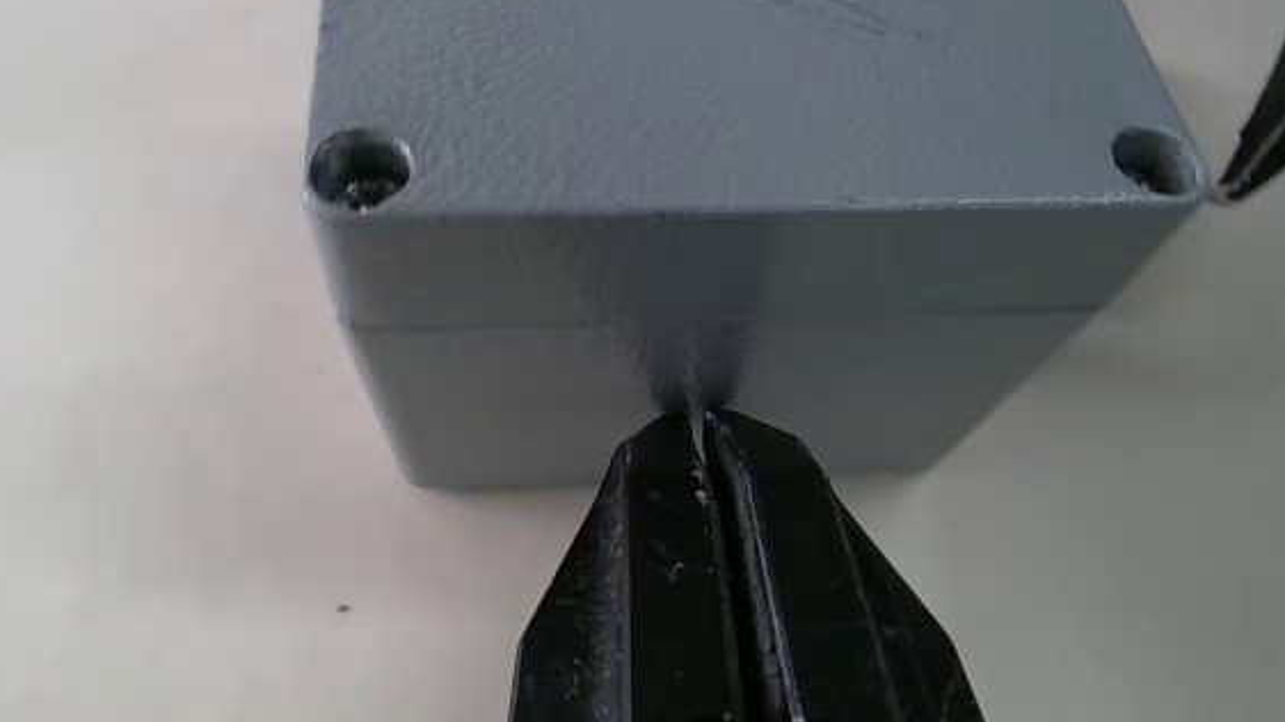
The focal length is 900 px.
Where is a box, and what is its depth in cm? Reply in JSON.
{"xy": [748, 387], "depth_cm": 9.1}
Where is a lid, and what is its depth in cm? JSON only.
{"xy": [725, 33], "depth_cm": 7.9}
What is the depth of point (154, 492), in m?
0.12
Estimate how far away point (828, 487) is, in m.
0.08
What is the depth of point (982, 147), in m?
0.07
